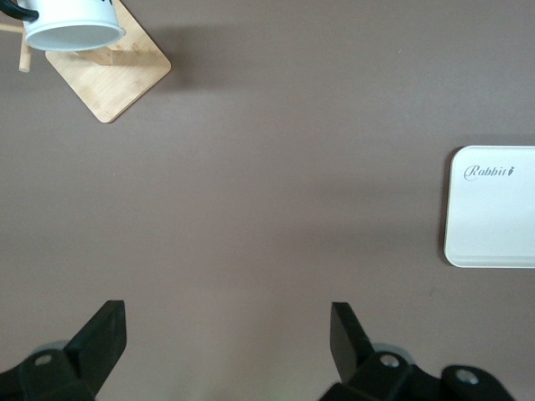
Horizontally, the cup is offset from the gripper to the left.
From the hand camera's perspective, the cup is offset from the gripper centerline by 21.6 centimeters up.
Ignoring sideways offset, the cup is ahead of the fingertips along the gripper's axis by 17.6 centimeters.
